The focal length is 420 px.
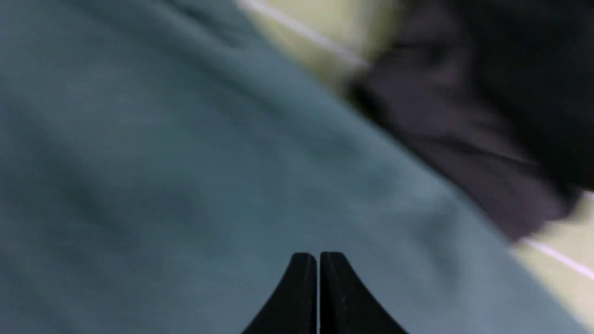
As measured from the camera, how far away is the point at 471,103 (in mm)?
228

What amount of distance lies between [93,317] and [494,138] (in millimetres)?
210

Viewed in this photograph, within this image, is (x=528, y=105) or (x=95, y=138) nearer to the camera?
(x=95, y=138)

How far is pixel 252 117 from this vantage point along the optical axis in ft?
0.623

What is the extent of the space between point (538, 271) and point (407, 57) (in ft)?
0.433

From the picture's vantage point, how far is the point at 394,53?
225mm

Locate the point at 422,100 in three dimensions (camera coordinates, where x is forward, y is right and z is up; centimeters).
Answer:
(22.5, 6.2, 3.9)

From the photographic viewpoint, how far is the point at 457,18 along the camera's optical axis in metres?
0.223

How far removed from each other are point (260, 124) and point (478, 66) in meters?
0.122

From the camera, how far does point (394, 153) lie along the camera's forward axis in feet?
0.680

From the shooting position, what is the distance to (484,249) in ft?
0.702

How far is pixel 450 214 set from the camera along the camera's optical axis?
21.4 centimetres

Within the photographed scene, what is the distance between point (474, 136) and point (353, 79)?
0.241ft

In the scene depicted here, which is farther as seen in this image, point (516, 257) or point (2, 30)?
point (516, 257)

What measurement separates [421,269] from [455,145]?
0.227 ft

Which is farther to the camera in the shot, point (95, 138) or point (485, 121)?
point (485, 121)

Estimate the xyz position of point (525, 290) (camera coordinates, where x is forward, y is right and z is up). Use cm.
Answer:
(21.4, 11.1, -5.9)

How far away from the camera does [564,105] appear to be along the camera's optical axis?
21.9 cm

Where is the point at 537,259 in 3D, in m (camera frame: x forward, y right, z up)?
(0.223, 0.122, -0.045)

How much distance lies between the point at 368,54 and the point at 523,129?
92mm

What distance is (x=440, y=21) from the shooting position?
0.734 feet
